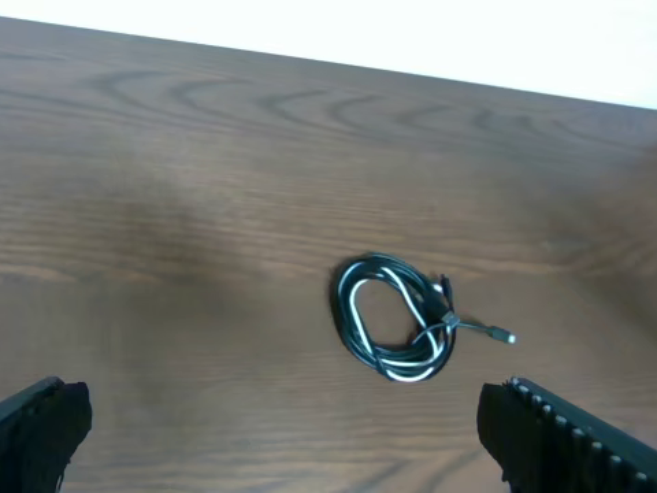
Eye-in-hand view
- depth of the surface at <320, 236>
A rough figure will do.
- about 0.49 m
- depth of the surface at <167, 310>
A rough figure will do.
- about 0.39 m
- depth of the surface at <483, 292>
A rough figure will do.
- about 0.53 m
